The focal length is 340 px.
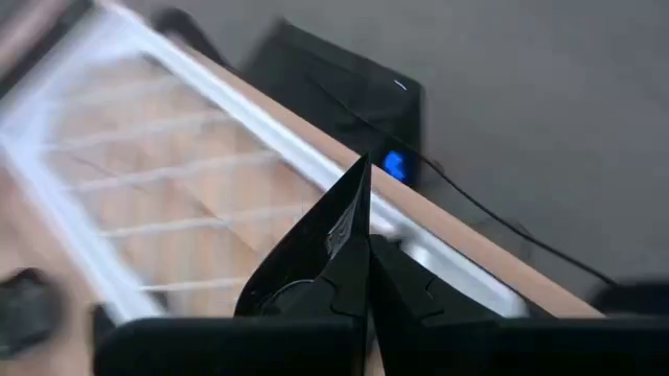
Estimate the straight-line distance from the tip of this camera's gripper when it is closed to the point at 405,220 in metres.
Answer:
0.057

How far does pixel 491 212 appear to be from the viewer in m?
1.064

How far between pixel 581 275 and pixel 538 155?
14.86 inches

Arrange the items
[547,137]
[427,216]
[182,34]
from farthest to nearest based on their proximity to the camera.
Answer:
[547,137] → [182,34] → [427,216]

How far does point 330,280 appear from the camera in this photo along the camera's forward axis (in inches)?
2.88

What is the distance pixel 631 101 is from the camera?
1.070 metres

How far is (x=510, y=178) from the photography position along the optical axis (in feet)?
3.550

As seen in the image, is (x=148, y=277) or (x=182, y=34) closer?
(x=148, y=277)

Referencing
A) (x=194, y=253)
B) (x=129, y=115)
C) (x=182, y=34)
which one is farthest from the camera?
(x=182, y=34)

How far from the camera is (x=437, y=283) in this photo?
7.2 cm

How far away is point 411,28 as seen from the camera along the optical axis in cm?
136.5

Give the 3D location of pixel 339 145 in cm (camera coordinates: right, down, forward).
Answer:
(0.5, -4.6, 35.4)

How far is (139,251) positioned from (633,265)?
119.7cm

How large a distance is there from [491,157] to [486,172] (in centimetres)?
5.8

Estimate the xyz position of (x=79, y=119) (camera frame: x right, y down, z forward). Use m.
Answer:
(-0.188, -0.052, 0.250)

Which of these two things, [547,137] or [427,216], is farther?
[547,137]

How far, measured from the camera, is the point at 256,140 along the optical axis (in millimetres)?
209

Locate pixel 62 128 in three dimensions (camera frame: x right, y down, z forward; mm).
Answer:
(-201, -45, 251)

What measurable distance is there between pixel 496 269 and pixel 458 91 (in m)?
1.083

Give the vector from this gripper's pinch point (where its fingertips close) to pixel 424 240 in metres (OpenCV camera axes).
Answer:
(0.032, 0.005, 0.049)

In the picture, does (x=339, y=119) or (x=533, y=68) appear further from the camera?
(x=533, y=68)

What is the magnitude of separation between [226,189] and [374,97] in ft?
1.956

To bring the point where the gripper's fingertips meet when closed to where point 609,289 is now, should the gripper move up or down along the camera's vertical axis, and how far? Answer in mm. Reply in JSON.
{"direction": "down", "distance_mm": 73}

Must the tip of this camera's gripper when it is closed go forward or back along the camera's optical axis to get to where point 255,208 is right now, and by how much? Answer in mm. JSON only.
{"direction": "forward", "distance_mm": 86}

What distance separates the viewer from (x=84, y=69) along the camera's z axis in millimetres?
267

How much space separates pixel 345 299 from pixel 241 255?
13.5 cm

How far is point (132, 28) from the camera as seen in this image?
26.1cm
